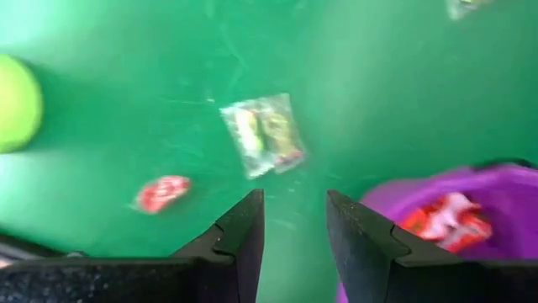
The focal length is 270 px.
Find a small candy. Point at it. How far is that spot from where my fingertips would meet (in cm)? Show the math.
Where the fingertips would meet: at (296, 201), depth: about 11.0 cm
Small candy: at (160, 193), depth: about 27.7 cm
Ahead = object depth - fingertip depth = 27.7 - 11.0 = 16.7 cm
Right of the fingertips: about -12.4 cm
Down from the fingertips: about 2.1 cm
Total distance = sqrt(ahead^2 + right^2 + down^2) = sqrt(16.7^2 + (-12.4)^2 + 2.1^2) = 20.9 cm
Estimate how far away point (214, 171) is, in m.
0.287
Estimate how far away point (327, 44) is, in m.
0.268
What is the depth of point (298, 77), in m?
0.273
